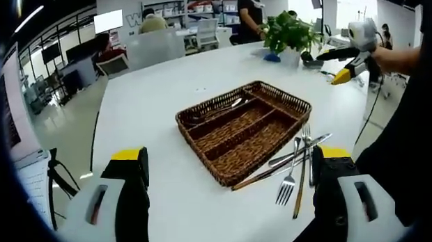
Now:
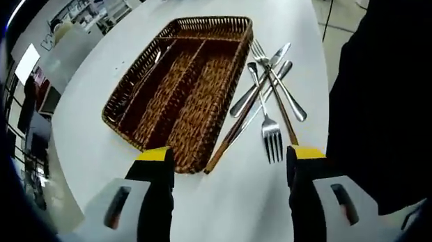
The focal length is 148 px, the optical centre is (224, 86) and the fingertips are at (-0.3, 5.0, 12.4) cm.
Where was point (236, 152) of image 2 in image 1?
[259, 187]
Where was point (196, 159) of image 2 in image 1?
[230, 178]
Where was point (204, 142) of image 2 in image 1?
[242, 172]
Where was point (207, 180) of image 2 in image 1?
[230, 194]
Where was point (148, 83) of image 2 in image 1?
[222, 117]
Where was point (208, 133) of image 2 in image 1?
[248, 167]
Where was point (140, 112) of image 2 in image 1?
[206, 131]
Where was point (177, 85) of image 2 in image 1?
[243, 130]
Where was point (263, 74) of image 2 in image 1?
[302, 148]
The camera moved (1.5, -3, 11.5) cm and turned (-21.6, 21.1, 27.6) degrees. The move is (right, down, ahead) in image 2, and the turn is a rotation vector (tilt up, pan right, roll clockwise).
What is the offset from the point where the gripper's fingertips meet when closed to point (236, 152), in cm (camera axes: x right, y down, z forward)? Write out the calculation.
Same point in image 1: (259, 187)
Lens distortion: too large to triangulate
Estimated depth ≈ 20.7 cm
Right of the camera ≈ 1.8 cm
Down from the camera ≈ 10.0 cm
From the fingertips = (right, down, depth) − fingertips = (1.8, 10.0, 20.7) − (-0.3, 5.0, 12.4) = (2.1, 5.0, 8.3) cm
Between the fingers? no
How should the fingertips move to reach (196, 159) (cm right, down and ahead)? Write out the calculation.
Same point in image 1: (230, 178)
Lens distortion: too large to triangulate
Estimated depth ≈ 17.3 cm
Right of the camera ≈ -3.6 cm
Down from the camera ≈ 9.5 cm
From the fingertips = (right, down, depth) − fingertips = (-3.6, 9.5, 17.3) − (-0.3, 5.0, 12.4) = (-3.3, 4.5, 4.9) cm
Between the fingers? no
